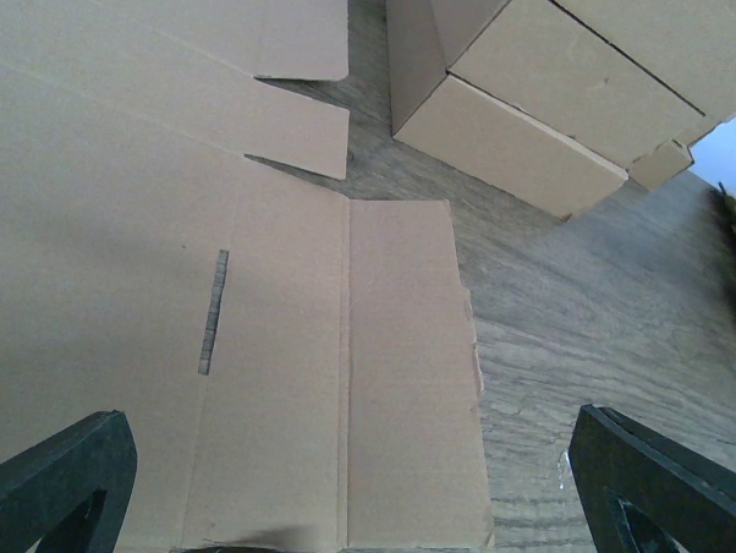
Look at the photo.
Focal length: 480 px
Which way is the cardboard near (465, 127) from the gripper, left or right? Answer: Right.
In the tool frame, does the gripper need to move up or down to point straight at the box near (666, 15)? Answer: Up.
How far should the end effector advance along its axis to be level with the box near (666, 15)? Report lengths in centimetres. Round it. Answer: 22cm.
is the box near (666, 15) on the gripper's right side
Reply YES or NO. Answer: YES.
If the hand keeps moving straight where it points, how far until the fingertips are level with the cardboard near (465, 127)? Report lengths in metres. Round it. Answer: 0.26m.
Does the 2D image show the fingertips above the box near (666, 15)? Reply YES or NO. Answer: NO.
